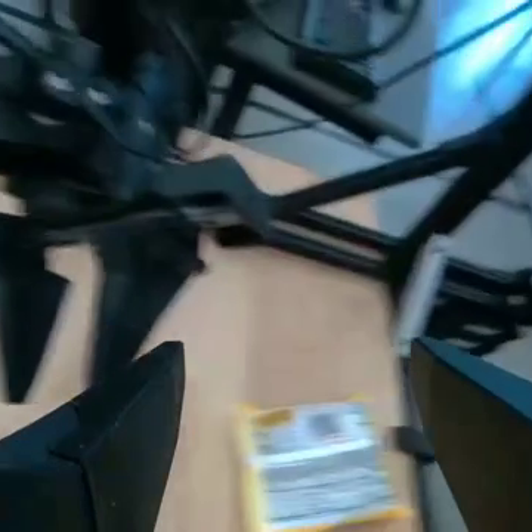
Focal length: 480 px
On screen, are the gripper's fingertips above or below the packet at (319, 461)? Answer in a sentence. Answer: In the shot, the gripper's fingertips are above the packet at (319, 461).
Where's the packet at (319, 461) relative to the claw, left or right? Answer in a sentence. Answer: Relative to my fingers, the packet at (319, 461) is on my right.
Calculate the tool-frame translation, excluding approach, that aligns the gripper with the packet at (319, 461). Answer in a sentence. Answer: The sideways and vertical offset from the gripper's axis to the packet at (319, 461) is 51 millimeters right and 244 millimeters down.
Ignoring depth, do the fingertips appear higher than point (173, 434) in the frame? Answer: Yes.
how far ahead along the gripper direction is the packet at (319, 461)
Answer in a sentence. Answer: The remaining forward travel before the fingers are even with the packet at (319, 461) is 240 millimeters.
